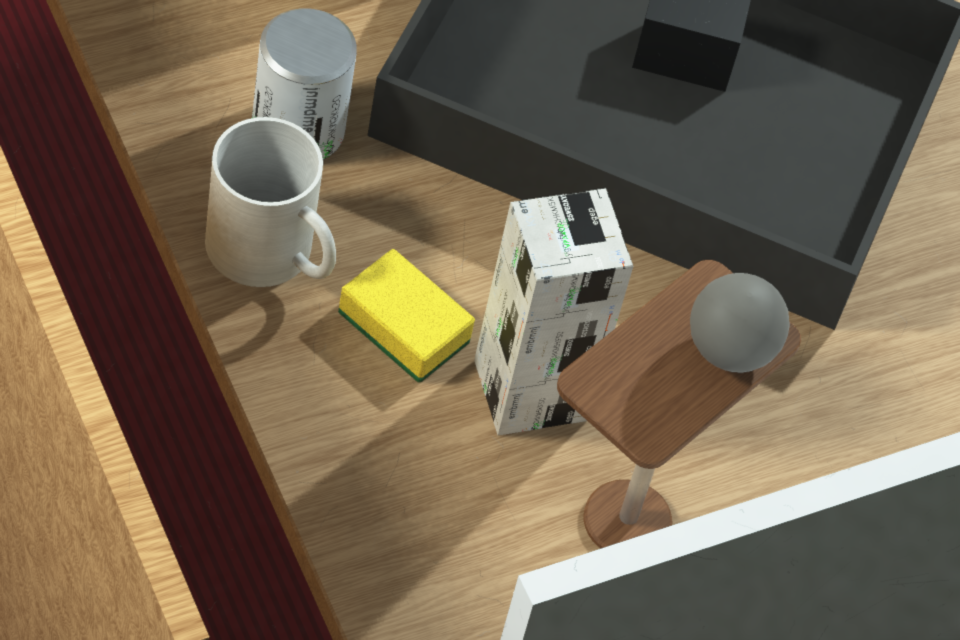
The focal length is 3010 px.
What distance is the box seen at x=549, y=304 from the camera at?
2.12 m
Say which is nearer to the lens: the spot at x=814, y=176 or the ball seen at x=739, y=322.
the ball seen at x=739, y=322
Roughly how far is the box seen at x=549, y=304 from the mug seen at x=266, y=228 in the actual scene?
0.25 m
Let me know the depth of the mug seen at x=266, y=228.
2.24 m
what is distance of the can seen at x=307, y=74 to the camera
2.28 m
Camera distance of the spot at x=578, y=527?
2.22 m
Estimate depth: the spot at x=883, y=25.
2.50 m
